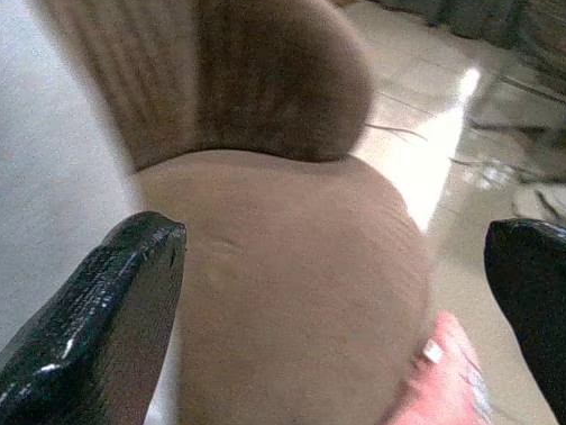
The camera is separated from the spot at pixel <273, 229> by six hundred twenty-four millimetres.
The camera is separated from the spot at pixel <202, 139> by eight hundred two millimetres.
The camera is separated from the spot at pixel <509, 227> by ninety-five millimetres.
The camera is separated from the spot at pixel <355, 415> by four hundred seventy-seven millimetres.
